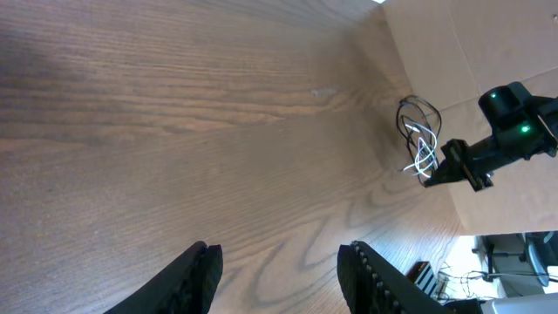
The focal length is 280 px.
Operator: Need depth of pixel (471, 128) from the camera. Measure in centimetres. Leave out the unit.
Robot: 85.2
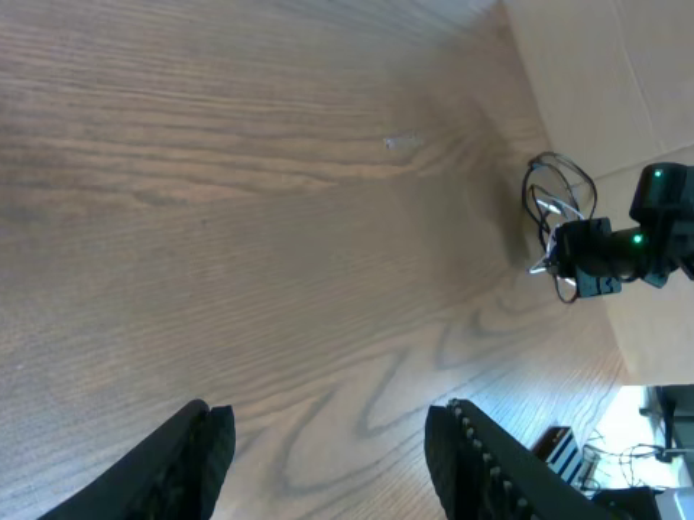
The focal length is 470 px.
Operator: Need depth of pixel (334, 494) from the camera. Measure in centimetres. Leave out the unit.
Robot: 38.4
